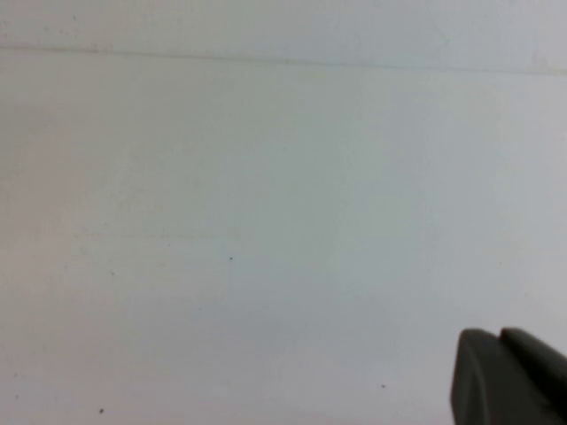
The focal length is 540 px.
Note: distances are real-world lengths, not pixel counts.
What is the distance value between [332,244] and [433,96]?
25.2cm

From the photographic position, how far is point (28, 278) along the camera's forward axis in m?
0.320

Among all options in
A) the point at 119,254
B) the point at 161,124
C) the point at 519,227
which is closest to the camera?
the point at 119,254

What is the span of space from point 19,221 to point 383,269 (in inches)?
9.45

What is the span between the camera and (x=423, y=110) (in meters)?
0.512

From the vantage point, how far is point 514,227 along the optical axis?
0.393 meters

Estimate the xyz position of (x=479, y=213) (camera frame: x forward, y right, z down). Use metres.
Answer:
(0.402, 0.147, -0.008)

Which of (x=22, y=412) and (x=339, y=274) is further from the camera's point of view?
(x=339, y=274)

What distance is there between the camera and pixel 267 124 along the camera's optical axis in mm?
471

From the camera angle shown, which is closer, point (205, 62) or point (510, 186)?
point (510, 186)

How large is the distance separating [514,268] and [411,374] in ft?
0.394

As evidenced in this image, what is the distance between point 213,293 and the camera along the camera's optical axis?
12.70 inches

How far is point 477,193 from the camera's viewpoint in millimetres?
421

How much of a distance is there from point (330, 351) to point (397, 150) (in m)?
0.217

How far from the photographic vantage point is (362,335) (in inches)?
12.17

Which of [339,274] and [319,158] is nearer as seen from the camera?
[339,274]

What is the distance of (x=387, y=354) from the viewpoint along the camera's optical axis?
0.301 metres

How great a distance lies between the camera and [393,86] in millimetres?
545

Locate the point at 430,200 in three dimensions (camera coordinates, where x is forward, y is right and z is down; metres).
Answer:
(0.409, 0.112, -0.018)

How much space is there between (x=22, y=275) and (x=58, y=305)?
3.4 centimetres

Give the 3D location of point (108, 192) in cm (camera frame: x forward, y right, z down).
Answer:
(38.4, -12.3, -2.2)

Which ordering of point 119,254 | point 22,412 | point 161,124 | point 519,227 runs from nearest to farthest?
point 22,412 < point 119,254 < point 519,227 < point 161,124

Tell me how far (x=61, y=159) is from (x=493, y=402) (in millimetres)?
387
